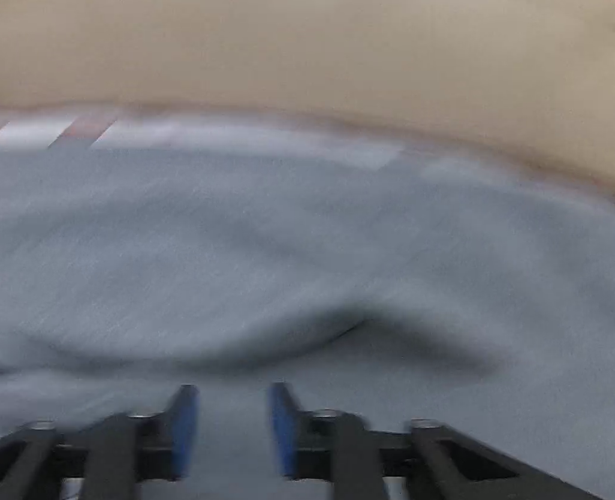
As seen in the photo, which lies farther from the camera: the spot at pixel [109, 312] or the grey garment at [239, 250]? Answer: The grey garment at [239, 250]
Which is closer to the camera if you compare the spot at pixel [571, 464] and the spot at pixel [196, 46]? Answer: The spot at pixel [571, 464]
Along the viewing direction, how far away is the spot at pixel [442, 452]? Answer: 7.8 cm
What distance is the spot at pixel [502, 433] from the camera at? Answer: 26.3 cm
